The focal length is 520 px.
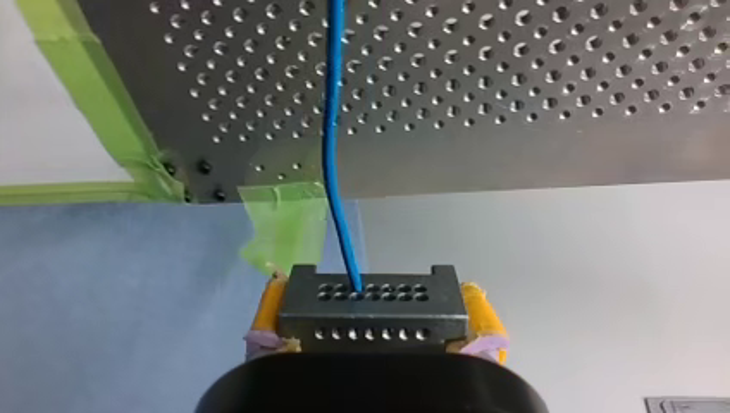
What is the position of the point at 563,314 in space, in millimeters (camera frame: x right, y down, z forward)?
(294, 139, 776)

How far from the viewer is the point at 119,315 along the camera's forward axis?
23.60 inches

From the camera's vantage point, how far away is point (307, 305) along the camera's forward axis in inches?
4.74

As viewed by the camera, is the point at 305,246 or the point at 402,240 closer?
the point at 305,246

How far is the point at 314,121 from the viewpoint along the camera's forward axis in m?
0.357

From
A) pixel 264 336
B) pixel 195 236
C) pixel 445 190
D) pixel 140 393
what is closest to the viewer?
pixel 264 336

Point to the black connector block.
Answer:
[371,298]

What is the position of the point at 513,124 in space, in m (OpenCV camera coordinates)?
(0.097, -0.064, 0.344)

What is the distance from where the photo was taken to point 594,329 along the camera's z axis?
763mm

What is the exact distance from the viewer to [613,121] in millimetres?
335

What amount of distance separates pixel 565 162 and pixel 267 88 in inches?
8.30

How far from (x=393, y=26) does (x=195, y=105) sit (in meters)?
0.149

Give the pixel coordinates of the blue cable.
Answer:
(333,147)

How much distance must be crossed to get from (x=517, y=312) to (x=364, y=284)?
27.51 inches

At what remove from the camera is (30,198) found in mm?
466

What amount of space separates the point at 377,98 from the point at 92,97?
19.8cm

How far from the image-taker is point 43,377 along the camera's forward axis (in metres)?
0.621

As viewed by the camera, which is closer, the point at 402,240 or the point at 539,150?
the point at 539,150

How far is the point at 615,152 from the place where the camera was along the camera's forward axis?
1.160 ft
